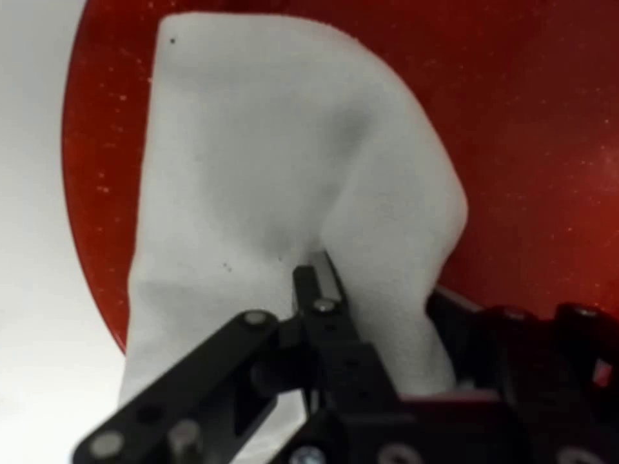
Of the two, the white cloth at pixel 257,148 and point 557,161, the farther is point 557,161.
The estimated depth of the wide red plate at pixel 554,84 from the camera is 175 mm.
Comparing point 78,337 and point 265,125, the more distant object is point 78,337.
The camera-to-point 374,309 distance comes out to 139 mm.
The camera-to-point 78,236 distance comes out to 160 mm.
